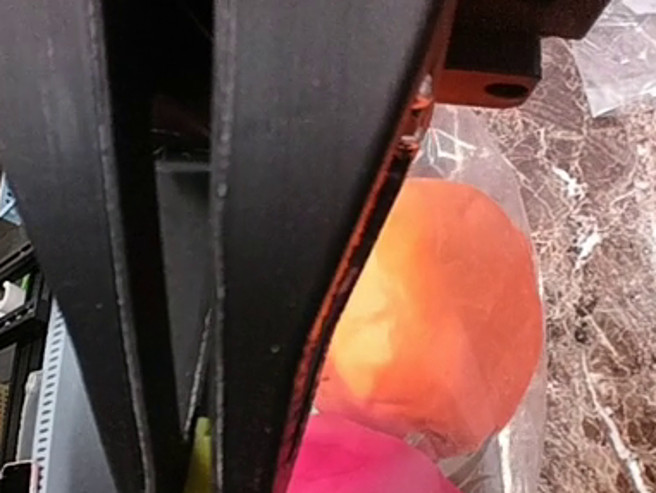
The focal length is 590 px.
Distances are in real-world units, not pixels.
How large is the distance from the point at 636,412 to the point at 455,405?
20.5 centimetres

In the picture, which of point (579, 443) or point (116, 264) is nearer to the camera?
point (116, 264)

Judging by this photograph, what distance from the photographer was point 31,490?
527 millimetres

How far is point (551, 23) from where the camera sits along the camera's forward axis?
0.082 meters

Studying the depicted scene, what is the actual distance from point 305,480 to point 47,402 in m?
0.582

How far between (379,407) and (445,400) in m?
0.017

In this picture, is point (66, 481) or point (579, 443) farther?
point (66, 481)

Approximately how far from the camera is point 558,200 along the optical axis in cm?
36.9

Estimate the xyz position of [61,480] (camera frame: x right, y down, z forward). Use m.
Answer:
(-0.265, 0.236, 0.519)

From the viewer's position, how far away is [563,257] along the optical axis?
1.152 feet

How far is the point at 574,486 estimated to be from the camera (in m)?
0.287

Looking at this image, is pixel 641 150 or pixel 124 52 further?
pixel 641 150

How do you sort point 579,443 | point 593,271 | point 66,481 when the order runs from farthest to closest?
point 66,481 > point 593,271 > point 579,443

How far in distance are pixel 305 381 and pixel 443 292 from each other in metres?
0.099

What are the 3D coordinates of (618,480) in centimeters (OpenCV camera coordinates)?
(16.1, 11.8, 27.5)

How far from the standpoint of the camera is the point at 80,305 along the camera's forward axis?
60 mm

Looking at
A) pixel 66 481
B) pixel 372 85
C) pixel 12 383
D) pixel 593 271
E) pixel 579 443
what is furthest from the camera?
pixel 12 383

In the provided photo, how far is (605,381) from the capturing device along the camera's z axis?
30.5 centimetres

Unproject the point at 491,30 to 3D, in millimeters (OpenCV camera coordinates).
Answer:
(27, -34, 89)

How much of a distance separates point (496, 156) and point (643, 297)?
148mm

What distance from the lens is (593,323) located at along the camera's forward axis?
1.060ft

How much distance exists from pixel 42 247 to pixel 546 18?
76 millimetres

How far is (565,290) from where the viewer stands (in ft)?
1.123
